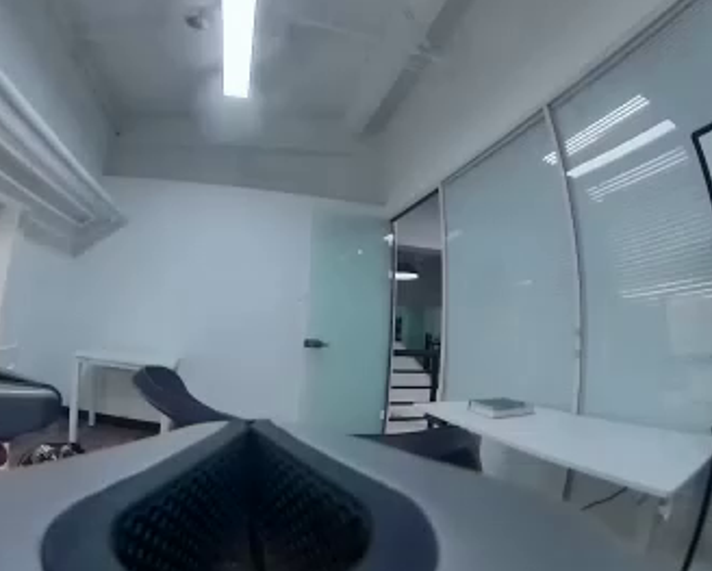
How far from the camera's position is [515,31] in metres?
1.718

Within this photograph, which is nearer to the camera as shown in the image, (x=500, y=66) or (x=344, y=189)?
(x=500, y=66)

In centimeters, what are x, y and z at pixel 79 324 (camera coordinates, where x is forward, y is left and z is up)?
(232.5, 252.6, -43.1)

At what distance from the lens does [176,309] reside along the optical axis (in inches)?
106.26

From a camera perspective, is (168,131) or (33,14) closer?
(33,14)

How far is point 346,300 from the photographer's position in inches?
129.13

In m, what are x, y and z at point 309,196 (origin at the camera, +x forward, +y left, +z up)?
(3.247, 0.447, 0.905)

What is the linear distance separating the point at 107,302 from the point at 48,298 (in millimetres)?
606

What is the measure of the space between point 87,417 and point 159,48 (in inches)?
136.06

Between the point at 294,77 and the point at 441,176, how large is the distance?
1.516 metres

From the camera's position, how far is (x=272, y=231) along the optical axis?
10.095ft

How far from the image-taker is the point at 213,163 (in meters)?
2.933

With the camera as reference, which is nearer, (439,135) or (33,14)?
(33,14)

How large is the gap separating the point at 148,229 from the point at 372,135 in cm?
263.3

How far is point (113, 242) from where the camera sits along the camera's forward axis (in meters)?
2.508

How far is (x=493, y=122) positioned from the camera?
79.78 inches

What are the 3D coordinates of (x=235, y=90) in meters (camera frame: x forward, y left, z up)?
(2.005, 0.794, 1.421)

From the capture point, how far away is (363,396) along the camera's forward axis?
3.273 metres

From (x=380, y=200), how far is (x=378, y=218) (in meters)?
0.197

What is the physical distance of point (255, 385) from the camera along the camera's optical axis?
2916 mm

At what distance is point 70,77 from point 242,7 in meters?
1.688
